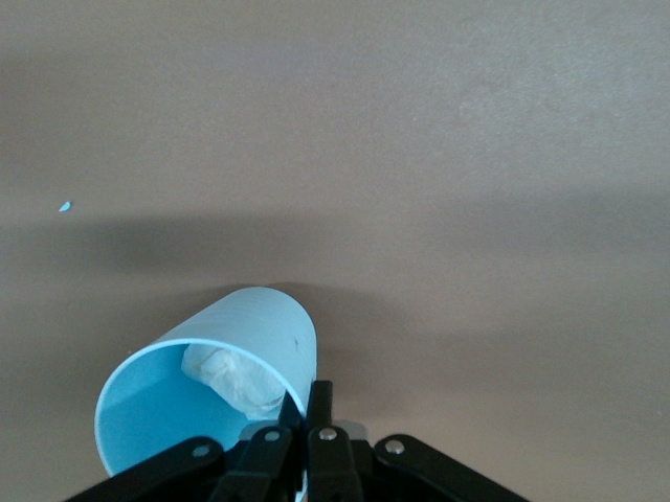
Input: How far does the camera sit from the surface at [354, 121] in centimetres?
Output: That's 19.9 centimetres.
Input: Between the surface at [474, 484] and the surface at [528, 356], how far is it in centimetres?
Output: They're about 14.8 centimetres apart.
Input: Of the surface at [474, 484] and the surface at [283, 424], which has the smaller depth?
Output: Going with the surface at [474, 484].
Input: Which one is less deep in the scene, the surface at [401, 460] or the surface at [623, 298]?
Output: It looks like the surface at [401, 460] is nearer.
Input: How far from the surface at [401, 460] is the surface at [623, 298] in centimetres?
Output: Around 17.6 centimetres, point to point.
Input: Tell me the distance from the viewpoint to the surface at [528, 356]. Measure in centimetres.
Output: Depth: 22.2 centimetres.
